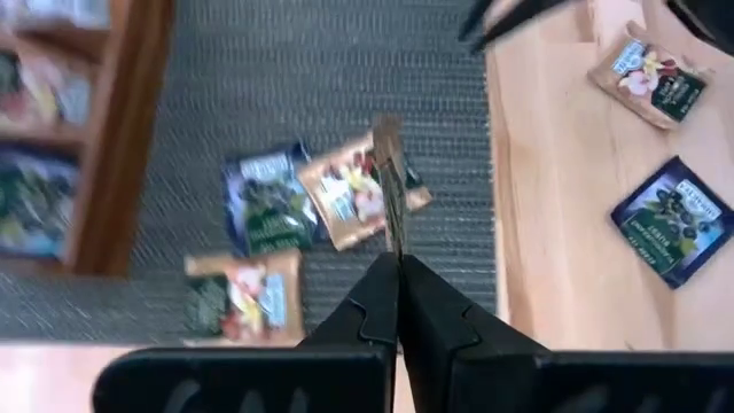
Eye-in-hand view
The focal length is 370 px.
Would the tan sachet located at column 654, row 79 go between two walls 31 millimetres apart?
nope
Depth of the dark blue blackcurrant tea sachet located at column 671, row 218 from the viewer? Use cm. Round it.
around 25 centimetres
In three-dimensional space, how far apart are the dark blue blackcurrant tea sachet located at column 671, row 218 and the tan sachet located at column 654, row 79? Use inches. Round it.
around 4 inches
